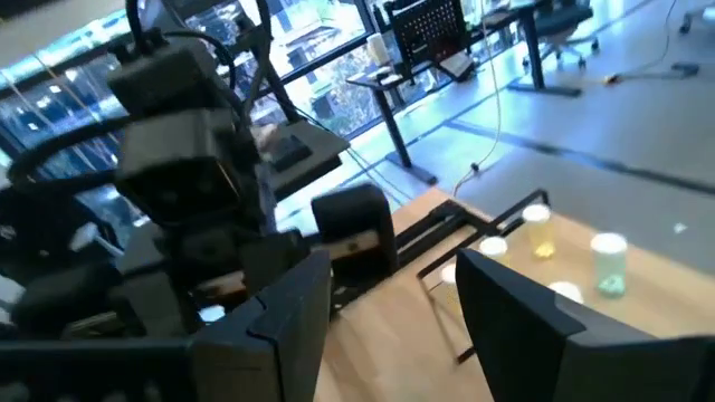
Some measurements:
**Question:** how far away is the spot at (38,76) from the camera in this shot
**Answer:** In this image, the depth of the spot at (38,76) is roughly 281.9 centimetres.

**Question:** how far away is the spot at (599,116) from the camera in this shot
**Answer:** In this image, the depth of the spot at (599,116) is roughly 242.7 centimetres.

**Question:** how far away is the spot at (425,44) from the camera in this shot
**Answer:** In this image, the depth of the spot at (425,44) is roughly 213.7 centimetres.

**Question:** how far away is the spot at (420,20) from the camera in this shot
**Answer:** In this image, the depth of the spot at (420,20) is roughly 207.2 centimetres.

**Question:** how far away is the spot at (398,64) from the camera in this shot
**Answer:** In this image, the depth of the spot at (398,64) is roughly 226.0 centimetres.

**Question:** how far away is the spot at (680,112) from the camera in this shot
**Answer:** In this image, the depth of the spot at (680,112) is roughly 211.4 centimetres.

